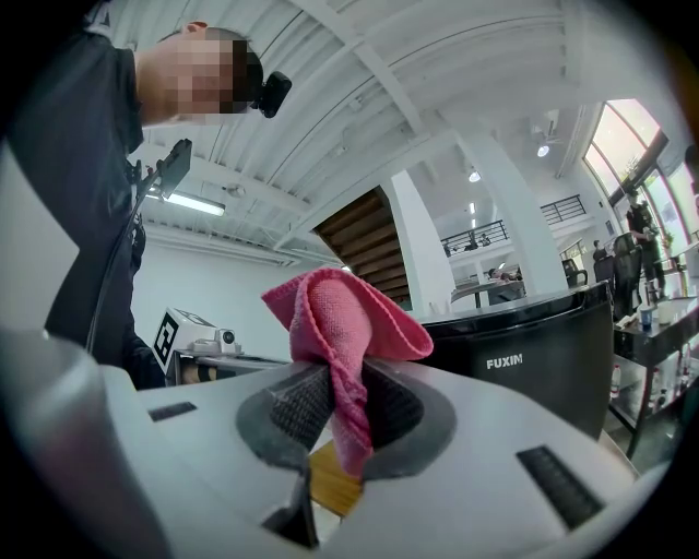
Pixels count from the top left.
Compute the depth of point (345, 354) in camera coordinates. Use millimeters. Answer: 93 mm
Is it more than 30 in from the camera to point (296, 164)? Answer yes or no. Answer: yes
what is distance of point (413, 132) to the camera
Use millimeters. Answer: 1207 mm
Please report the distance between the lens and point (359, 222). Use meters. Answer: 2.479 m
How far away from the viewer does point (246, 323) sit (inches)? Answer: 104.9 in
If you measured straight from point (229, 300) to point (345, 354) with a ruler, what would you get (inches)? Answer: 127.2 in
